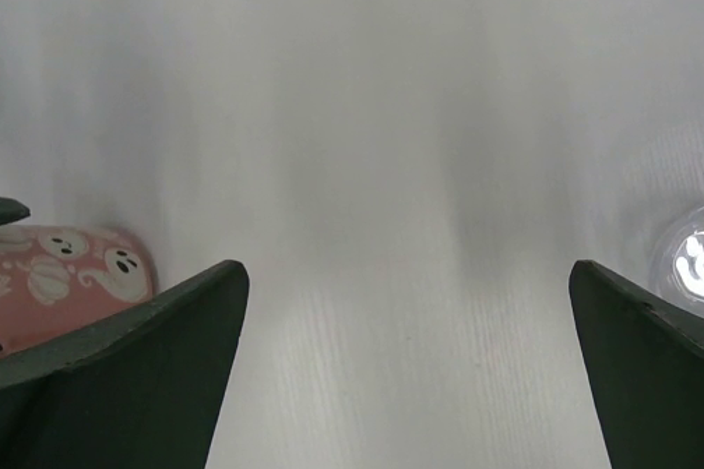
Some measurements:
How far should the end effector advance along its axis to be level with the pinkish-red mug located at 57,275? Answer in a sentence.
Moving straight along its axis, the tool tip reaches the level of the pinkish-red mug located at 57,275 after 59 millimetres.
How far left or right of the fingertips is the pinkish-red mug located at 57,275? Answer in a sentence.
The left/right displacement of the pinkish-red mug located at 57,275 relative to the tool tip is 172 millimetres to the left.
